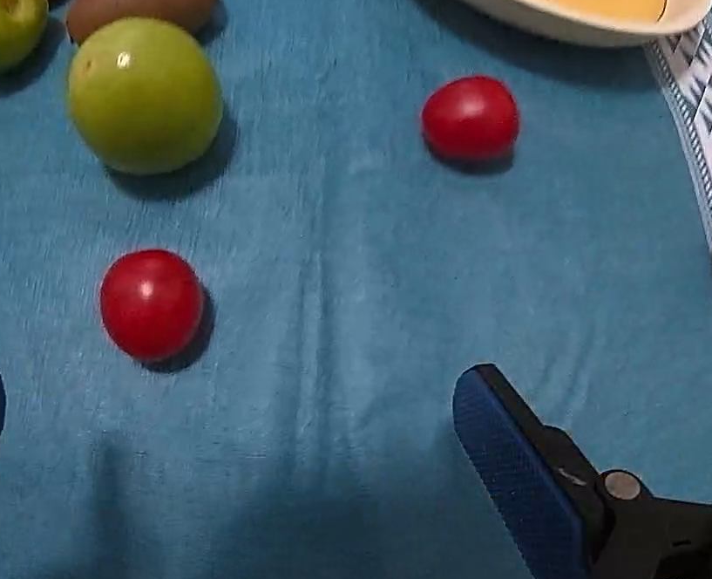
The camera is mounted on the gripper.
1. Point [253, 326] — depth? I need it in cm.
Maybe 16.5 centimetres.
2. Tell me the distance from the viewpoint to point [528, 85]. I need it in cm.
The depth is 20.2 centimetres.
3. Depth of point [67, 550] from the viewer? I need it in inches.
Estimated at 5.4 inches.
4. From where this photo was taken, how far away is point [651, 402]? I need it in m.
It's 0.167 metres away.
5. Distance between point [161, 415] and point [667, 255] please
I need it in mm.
approx 191 millimetres
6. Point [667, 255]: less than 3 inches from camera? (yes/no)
no
